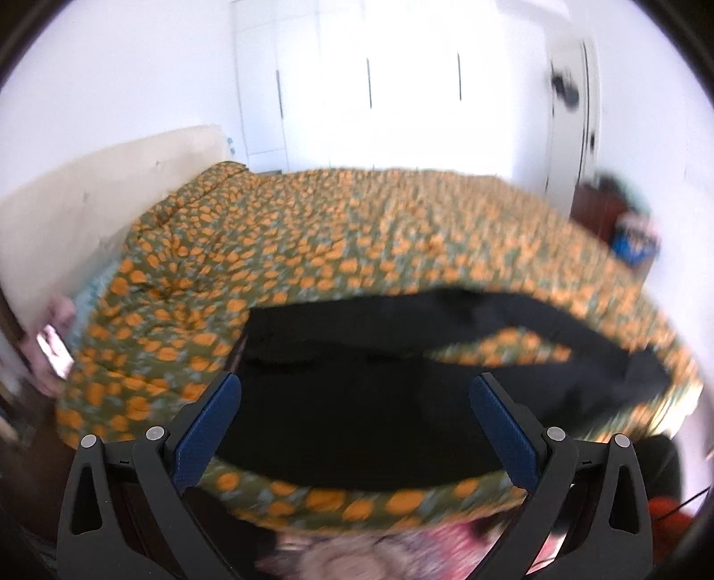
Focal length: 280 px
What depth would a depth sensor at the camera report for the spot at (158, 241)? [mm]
655 mm
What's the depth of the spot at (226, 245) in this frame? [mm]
875 mm
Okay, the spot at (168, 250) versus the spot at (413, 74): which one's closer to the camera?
the spot at (168, 250)
